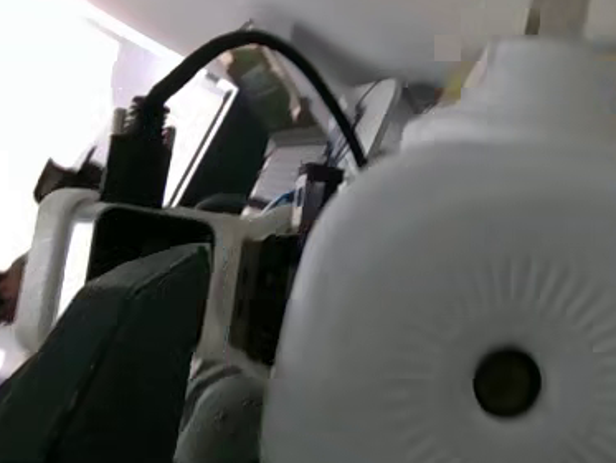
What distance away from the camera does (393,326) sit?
76 mm

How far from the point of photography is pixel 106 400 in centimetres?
6.9

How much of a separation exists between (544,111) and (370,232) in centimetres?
2.8

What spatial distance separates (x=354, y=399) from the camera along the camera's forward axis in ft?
0.251

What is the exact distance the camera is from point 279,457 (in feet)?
0.271

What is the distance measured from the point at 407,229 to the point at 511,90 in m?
0.026

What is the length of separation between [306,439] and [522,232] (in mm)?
36

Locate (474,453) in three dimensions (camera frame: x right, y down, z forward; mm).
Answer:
(20, 26, 76)

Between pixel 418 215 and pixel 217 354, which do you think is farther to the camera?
pixel 217 354

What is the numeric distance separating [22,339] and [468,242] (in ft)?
0.487

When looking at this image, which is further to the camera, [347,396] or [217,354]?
[217,354]

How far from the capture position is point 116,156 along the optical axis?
0.610ft

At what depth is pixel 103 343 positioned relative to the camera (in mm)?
70

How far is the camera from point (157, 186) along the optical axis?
189 millimetres

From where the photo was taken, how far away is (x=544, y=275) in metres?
0.076

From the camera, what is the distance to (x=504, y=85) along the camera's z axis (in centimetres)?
8.6

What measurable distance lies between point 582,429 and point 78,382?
0.182ft

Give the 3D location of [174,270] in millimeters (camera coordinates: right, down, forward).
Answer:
(-18, 5, 93)

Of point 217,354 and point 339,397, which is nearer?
point 339,397

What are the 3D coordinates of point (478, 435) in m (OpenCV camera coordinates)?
(0.020, 0.024, 0.076)
